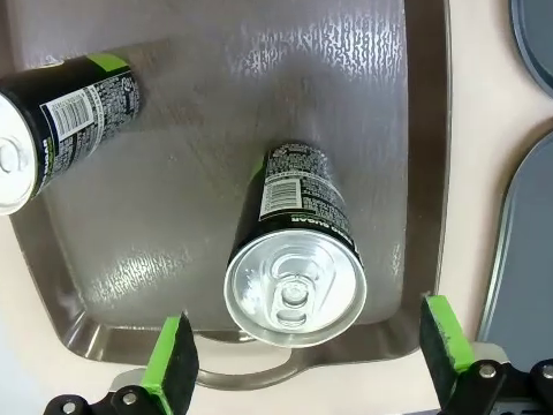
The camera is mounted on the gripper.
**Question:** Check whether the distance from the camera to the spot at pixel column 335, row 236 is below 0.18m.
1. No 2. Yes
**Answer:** 2

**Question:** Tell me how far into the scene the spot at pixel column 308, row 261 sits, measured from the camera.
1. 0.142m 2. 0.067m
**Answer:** 1

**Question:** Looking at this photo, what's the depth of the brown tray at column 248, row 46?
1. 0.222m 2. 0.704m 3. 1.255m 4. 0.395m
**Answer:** 1

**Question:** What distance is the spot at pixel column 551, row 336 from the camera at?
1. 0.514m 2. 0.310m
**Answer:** 2

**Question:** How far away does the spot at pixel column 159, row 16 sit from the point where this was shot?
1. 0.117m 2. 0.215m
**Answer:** 2

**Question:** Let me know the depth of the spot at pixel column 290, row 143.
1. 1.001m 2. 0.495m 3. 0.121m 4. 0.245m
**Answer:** 4

